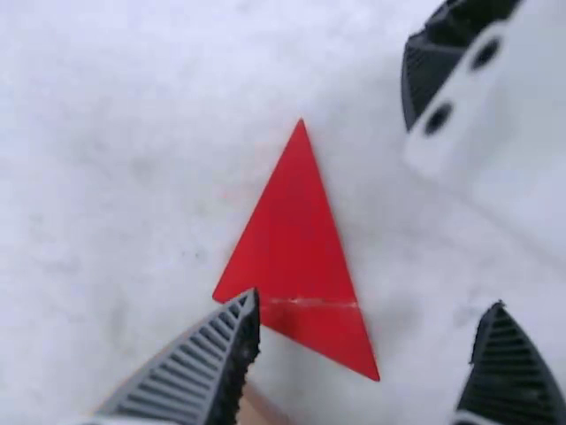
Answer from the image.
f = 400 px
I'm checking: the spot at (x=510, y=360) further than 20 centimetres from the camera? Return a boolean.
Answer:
False
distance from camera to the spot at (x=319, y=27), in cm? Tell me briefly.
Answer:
The spot at (x=319, y=27) sits 11.6 centimetres from the camera.
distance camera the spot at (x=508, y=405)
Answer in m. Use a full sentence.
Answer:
Along the camera's viewing axis, the spot at (x=508, y=405) is 0.086 metres out.
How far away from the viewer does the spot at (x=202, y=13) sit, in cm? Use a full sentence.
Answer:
Looking through the camera, the spot at (x=202, y=13) is about 11.6 centimetres away.
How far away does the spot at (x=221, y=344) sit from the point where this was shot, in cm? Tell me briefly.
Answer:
The depth of the spot at (x=221, y=344) is 10.1 centimetres.
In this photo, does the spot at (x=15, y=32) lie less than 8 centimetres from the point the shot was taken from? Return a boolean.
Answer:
False
